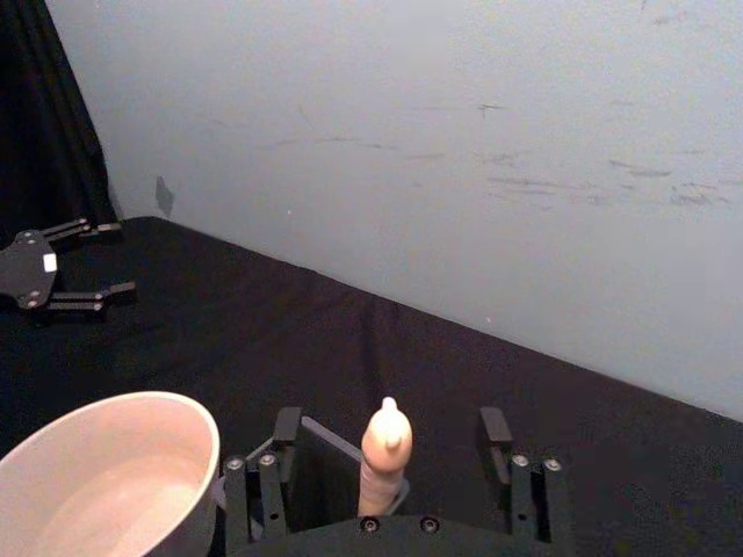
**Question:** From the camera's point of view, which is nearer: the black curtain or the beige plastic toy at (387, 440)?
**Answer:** the beige plastic toy

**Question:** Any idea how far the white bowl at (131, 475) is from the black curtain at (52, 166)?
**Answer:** roughly 0.776 m

